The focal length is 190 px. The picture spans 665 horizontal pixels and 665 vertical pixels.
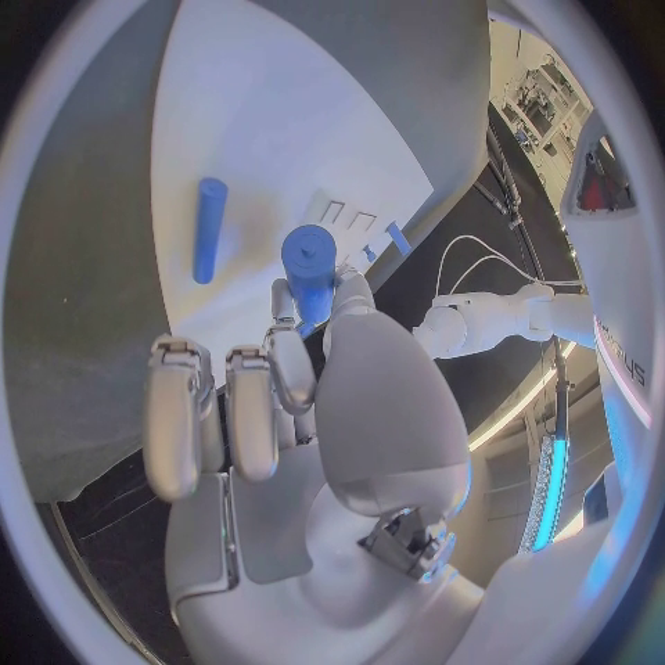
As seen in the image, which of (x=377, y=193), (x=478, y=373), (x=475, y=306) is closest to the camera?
(x=377, y=193)

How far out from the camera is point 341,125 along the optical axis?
0.089m

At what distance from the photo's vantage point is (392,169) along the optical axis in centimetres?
15.7

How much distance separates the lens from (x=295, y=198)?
0.118 metres

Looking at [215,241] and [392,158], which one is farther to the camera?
[392,158]

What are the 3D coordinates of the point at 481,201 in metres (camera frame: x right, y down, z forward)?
(0.576, -0.389, 0.486)

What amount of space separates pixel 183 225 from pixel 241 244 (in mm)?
45

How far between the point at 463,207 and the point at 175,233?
2.706 ft

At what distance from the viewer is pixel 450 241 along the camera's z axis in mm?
606

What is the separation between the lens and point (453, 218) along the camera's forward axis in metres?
0.569

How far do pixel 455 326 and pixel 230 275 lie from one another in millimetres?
388

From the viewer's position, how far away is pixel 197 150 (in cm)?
5.4

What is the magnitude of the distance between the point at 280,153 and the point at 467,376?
4.172ft

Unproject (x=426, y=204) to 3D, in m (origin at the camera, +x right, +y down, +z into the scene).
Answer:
(0.203, -0.208, 0.315)

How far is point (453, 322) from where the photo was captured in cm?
32.7

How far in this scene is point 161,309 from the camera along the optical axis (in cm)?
10.4

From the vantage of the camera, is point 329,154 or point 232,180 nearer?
point 232,180

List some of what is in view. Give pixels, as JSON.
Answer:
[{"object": "short blue cylinder", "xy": [311, 265]}, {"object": "board", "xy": [265, 125]}]
